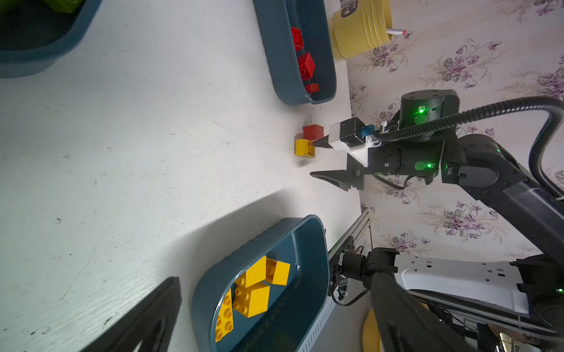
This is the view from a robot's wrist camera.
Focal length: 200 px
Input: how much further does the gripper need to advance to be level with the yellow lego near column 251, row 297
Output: ~10.8cm
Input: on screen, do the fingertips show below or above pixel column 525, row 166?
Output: below
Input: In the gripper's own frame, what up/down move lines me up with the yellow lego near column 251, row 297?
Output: 17.3cm down
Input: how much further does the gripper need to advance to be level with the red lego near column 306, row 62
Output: ~38.9cm
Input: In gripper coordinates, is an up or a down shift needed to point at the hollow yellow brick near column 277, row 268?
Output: down
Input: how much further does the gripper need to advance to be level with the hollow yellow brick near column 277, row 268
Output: ~15.4cm
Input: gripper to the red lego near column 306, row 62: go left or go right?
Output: right
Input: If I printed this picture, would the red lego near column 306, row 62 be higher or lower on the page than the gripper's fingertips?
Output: higher
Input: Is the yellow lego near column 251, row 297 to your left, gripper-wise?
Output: yes
